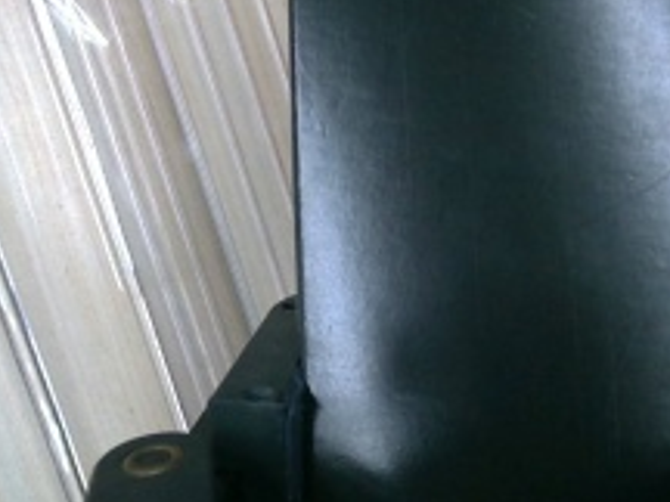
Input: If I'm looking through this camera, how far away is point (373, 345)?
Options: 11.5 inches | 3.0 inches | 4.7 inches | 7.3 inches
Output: 3.0 inches
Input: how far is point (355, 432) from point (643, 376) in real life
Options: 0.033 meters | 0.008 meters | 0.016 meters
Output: 0.033 meters
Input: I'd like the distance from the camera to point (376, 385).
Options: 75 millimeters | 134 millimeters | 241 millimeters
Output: 75 millimeters
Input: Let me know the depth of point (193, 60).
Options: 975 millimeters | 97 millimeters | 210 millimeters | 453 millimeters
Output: 210 millimeters
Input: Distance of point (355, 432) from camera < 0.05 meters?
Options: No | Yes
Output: No
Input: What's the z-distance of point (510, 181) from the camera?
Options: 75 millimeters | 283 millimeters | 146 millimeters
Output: 75 millimeters
